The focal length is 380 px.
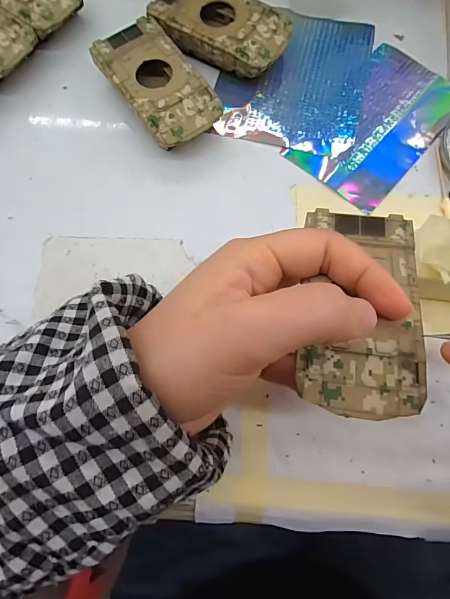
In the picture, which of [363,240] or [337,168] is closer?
[363,240]

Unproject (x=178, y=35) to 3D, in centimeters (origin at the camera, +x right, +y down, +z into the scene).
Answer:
(-3.2, -18.5, 26.5)

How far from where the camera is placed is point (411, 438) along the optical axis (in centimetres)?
20.5

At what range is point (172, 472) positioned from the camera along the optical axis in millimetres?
126

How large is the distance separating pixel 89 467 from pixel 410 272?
152mm

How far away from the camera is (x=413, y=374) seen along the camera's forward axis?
0.481 ft

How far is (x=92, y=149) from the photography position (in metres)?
0.26

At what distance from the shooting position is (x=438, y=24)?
0.940 feet

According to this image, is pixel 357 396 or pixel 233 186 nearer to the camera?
pixel 357 396

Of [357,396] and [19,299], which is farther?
[19,299]

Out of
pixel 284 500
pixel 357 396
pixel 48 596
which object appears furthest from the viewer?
pixel 48 596

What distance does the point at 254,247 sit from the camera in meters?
0.15

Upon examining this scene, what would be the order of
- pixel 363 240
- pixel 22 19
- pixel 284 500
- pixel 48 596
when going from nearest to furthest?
pixel 363 240, pixel 284 500, pixel 22 19, pixel 48 596

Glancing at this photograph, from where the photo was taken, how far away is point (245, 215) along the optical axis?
25.0 centimetres

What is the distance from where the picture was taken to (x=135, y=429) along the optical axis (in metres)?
0.12

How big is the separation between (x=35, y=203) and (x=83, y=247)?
4.8cm

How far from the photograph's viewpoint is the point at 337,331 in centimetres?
12.3

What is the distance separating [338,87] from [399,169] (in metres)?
0.08

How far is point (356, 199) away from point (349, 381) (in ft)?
0.47

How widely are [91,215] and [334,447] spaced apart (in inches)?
8.15

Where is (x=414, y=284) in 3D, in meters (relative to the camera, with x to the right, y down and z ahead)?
(0.083, -0.007, 0.166)

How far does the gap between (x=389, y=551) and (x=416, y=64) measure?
1.264 feet

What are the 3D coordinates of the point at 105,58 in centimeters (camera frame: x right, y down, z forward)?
(-8.0, -16.2, 25.4)
